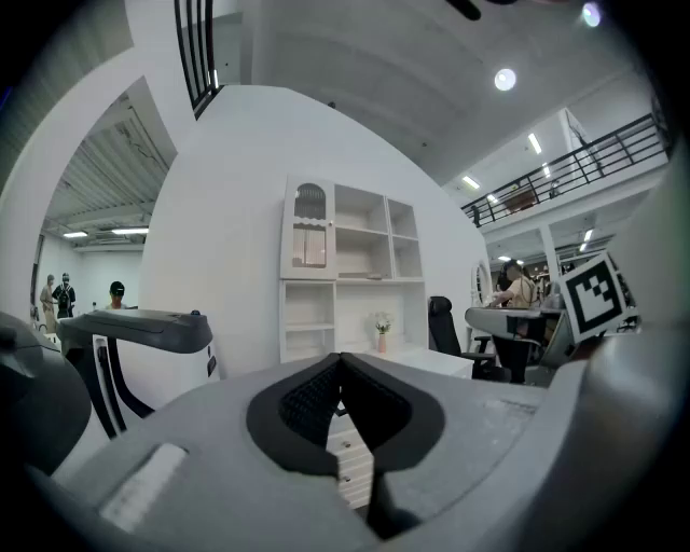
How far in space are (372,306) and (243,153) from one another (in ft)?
5.389

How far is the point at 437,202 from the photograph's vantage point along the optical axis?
1.827 metres

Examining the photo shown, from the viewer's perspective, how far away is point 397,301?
4.333 ft

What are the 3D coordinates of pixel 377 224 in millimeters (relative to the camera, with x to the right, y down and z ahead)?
(269, -380, 1198)

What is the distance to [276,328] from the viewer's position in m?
0.963

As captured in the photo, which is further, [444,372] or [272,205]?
[272,205]

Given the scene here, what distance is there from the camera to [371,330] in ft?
3.920

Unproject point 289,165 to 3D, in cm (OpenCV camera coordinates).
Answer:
(-43.8, -90.0, 116.4)

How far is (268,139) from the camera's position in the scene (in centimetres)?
113.5

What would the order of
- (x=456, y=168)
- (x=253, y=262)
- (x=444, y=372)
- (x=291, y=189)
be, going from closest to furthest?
(x=444, y=372), (x=291, y=189), (x=253, y=262), (x=456, y=168)

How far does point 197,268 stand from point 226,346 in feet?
1.727

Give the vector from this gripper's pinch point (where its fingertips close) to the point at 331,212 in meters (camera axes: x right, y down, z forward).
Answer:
(-0.074, -0.421, 0.826)

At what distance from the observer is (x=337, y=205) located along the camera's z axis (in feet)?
3.991

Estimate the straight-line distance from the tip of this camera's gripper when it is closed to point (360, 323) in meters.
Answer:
1.115

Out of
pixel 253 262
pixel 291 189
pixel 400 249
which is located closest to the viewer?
pixel 291 189

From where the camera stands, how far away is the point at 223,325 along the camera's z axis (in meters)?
0.852

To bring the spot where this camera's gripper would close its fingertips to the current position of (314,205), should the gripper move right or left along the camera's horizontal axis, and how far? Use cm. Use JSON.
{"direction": "left", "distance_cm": 17.4}

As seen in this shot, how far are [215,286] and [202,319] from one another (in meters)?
0.372

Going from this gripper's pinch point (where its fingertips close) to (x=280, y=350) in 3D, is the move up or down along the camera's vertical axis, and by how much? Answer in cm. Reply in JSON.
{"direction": "down", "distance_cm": 32.5}

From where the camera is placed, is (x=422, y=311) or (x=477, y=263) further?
(x=477, y=263)

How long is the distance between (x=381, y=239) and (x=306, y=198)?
0.586 m

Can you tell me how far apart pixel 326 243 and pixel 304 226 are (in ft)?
0.490

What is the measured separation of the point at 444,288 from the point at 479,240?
1.415m

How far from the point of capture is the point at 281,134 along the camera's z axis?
3.900 feet

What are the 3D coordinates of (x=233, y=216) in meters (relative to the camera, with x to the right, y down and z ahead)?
(-0.748, -0.400, 0.962)

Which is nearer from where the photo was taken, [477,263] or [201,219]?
[201,219]

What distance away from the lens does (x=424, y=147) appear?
12.782ft
